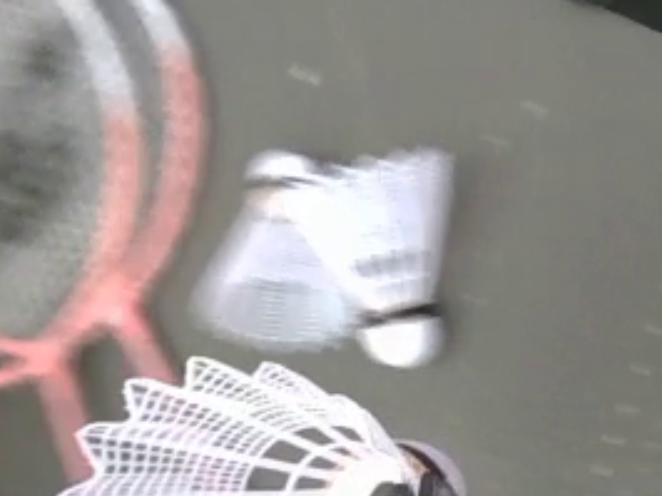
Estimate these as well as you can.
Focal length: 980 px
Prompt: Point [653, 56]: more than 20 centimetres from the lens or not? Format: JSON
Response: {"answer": true}

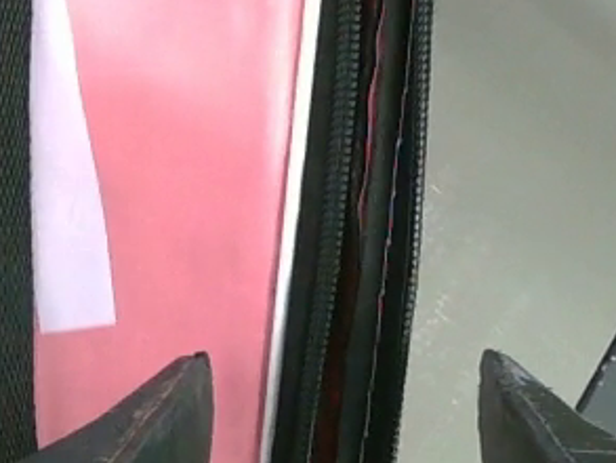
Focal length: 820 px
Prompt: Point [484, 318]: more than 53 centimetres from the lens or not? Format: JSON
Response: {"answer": false}

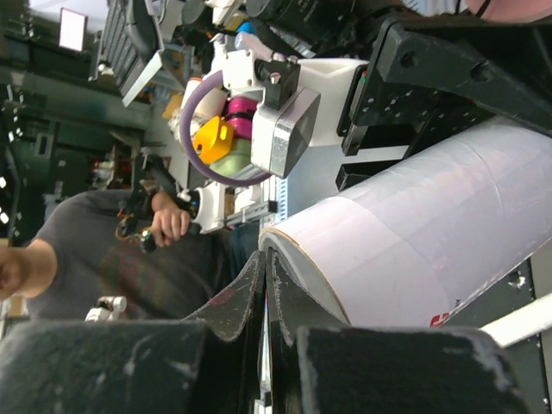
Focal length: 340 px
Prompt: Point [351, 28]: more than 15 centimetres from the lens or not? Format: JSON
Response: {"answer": true}

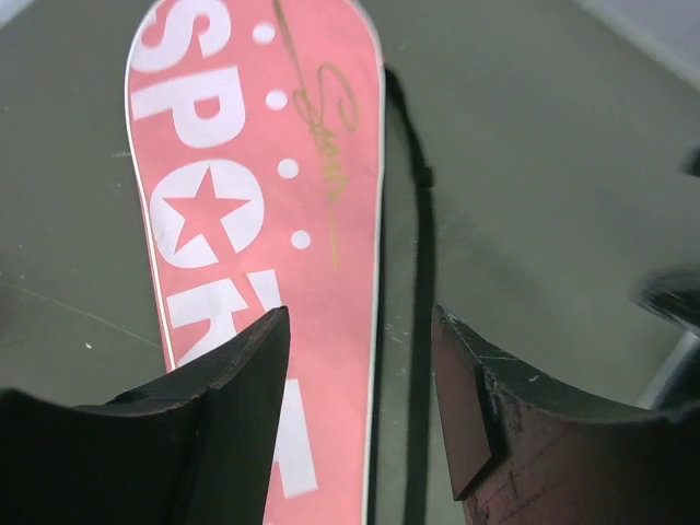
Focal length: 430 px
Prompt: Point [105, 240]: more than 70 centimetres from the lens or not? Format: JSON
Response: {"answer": false}

